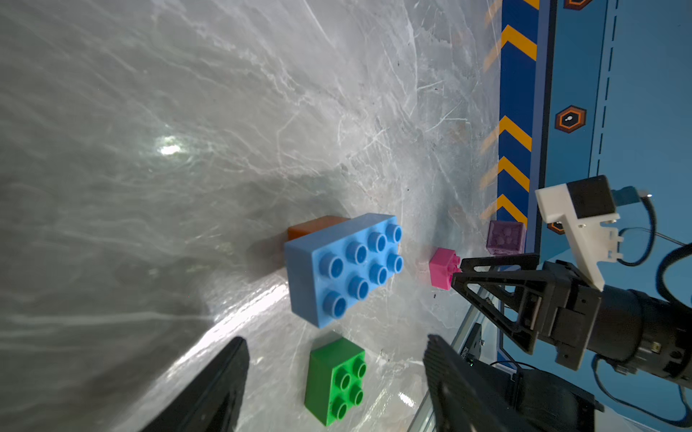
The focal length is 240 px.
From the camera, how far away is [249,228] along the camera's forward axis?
114mm

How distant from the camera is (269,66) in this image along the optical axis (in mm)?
115

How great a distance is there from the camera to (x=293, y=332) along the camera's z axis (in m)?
0.139

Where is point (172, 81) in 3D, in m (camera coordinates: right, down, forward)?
(-0.060, -0.045, 0.088)

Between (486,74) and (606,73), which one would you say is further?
(606,73)

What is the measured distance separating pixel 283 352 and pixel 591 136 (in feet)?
2.084

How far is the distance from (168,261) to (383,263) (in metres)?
0.095

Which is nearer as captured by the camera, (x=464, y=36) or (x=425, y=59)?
(x=425, y=59)

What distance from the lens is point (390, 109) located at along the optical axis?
195 millimetres

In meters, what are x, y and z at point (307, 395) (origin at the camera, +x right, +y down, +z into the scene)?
(-0.019, 0.106, 0.149)

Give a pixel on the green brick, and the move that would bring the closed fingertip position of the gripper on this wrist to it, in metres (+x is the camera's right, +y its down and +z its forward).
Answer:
(335, 380), offset (-0.002, 0.040, 0.044)

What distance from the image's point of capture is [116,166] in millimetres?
79

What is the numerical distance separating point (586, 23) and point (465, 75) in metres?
0.325

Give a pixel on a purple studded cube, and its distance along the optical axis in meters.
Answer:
[505,238], 0.475 meters

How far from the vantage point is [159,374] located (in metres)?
0.092

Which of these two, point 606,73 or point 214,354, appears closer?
point 214,354

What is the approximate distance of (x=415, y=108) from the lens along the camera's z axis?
22.5 cm

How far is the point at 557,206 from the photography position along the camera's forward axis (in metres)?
0.219

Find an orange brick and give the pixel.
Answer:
[318, 225]

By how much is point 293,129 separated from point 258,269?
0.070m
